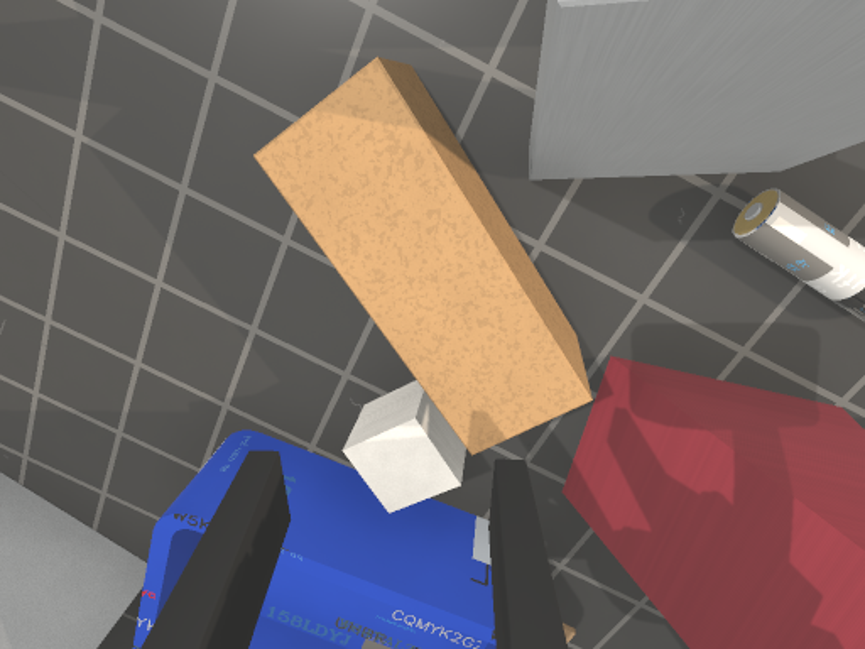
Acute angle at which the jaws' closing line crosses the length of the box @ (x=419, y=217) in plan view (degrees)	55°
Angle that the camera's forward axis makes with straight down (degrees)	25°
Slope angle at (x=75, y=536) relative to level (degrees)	90°
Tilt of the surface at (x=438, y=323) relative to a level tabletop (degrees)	0°
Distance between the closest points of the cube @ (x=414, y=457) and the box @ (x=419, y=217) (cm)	2 centimetres
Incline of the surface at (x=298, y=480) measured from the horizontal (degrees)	90°
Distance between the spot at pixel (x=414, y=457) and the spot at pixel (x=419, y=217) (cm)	11 centimetres
